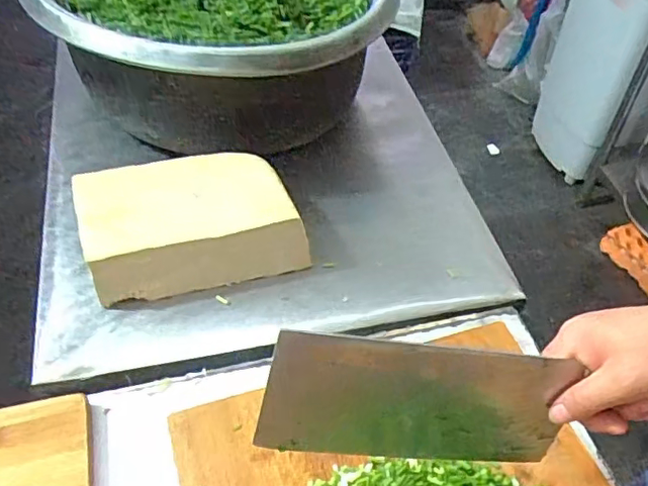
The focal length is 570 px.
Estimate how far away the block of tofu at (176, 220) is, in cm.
60.4
